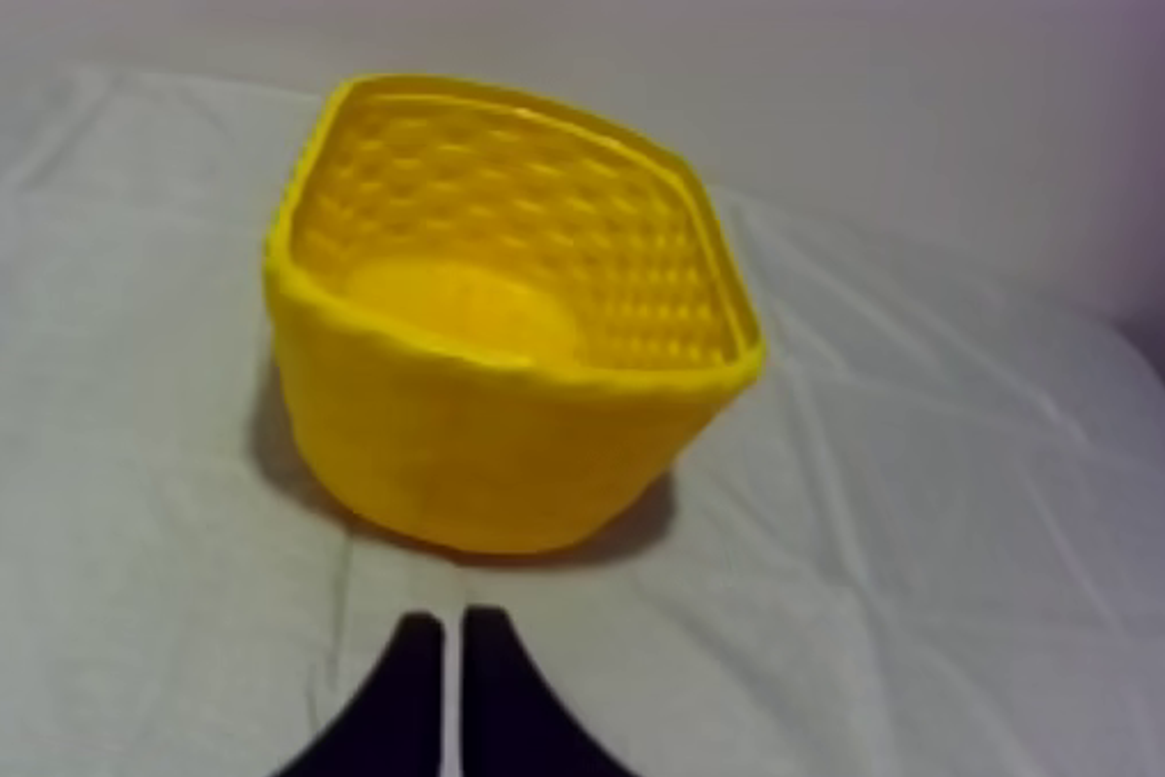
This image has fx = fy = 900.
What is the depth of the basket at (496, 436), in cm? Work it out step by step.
Actual size ≈ 16.2 cm
Edge pixels: (267, 238), (723, 409)
Size in the image = sqrt((723 - 267)^2 + (409 - 238)^2) = 487 px
Depth = focal length * actual size / size in the image = 900 * 16.2 / 487 = 29.9 cm
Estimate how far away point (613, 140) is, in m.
0.431
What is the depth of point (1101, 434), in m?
0.559
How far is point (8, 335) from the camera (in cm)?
36.6
